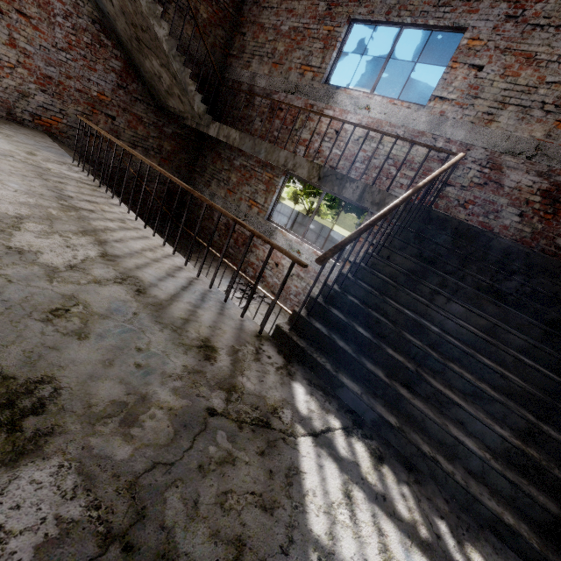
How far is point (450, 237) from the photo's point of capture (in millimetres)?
3531

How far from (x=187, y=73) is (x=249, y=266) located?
467 cm

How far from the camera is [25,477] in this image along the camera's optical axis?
1.07 meters

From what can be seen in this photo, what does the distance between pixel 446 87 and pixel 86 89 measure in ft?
25.6

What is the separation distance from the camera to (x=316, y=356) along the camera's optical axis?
2.45m

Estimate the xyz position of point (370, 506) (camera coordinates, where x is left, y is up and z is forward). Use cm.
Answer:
(-50, -125, 156)

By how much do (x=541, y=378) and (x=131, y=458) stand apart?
303cm

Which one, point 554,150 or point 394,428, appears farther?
point 554,150

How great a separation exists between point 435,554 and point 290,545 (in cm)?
85

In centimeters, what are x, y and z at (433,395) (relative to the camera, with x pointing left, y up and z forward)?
(-123, -93, 226)

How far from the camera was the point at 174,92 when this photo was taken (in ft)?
21.2

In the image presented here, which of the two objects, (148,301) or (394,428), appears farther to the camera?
(148,301)

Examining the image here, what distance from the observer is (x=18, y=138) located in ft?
16.8

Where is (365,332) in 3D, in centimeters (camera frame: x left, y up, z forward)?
(-80, -49, 262)

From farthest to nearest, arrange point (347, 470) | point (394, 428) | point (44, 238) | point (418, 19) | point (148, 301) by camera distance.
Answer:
point (418, 19) → point (44, 238) → point (148, 301) → point (394, 428) → point (347, 470)

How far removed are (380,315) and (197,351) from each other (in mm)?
1777

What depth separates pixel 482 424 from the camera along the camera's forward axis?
2080 mm

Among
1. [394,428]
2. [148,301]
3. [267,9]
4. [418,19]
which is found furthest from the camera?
[267,9]

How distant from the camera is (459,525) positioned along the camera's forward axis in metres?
1.69

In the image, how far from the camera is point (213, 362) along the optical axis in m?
2.05

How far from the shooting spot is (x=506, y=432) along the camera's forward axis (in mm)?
2039

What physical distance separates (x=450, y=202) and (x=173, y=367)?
5.51 m

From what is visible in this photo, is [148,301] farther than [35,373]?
Yes
